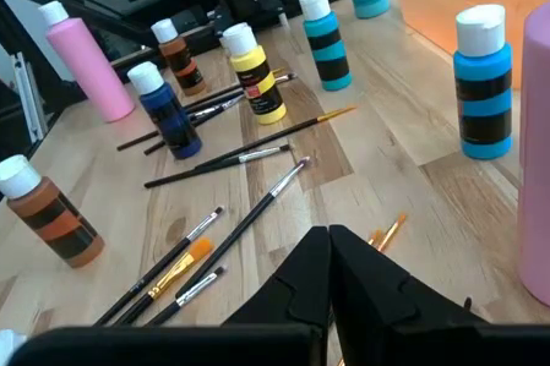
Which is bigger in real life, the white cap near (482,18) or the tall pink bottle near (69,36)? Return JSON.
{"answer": "tall pink bottle"}
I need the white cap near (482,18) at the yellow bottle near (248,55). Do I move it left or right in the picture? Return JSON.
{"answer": "left"}
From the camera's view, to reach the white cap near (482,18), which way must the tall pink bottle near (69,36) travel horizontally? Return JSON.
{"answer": "right"}
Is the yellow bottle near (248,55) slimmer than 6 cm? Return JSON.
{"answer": true}
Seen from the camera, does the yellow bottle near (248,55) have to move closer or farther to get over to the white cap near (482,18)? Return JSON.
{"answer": "closer"}
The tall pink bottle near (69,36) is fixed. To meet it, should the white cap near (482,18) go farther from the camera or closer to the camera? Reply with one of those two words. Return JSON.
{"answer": "farther"}
